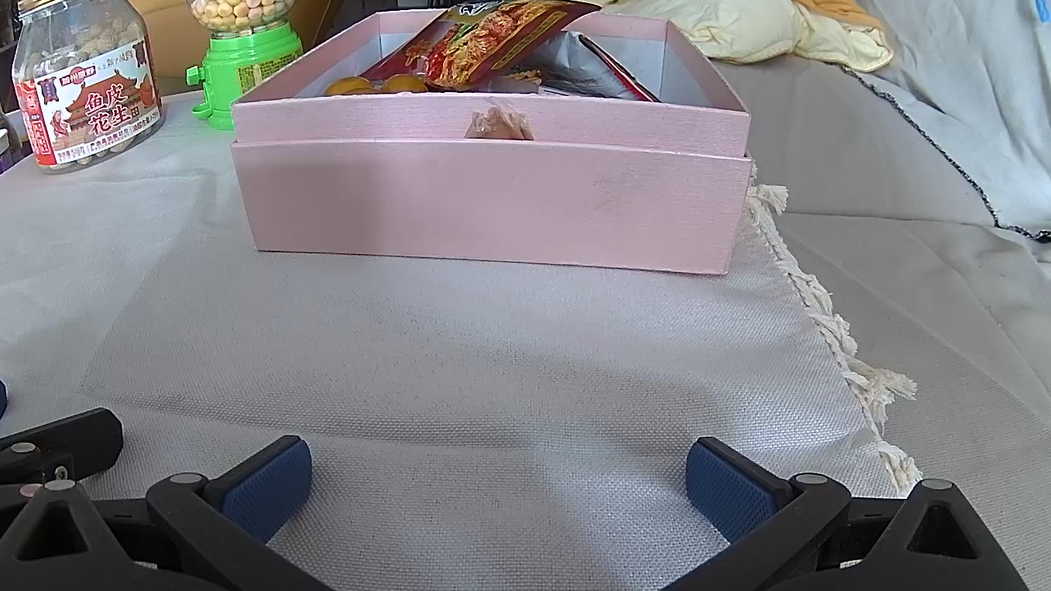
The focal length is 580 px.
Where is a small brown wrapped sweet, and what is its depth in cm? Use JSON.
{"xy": [499, 124], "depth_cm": 19.1}
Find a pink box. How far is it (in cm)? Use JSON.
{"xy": [489, 204], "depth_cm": 20.8}
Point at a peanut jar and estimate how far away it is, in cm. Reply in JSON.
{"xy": [87, 84], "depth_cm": 30.2}
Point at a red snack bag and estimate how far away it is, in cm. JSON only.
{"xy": [497, 41], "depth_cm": 26.1}
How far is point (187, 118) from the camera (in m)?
0.390
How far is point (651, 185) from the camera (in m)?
0.197
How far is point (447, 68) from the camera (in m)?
0.266
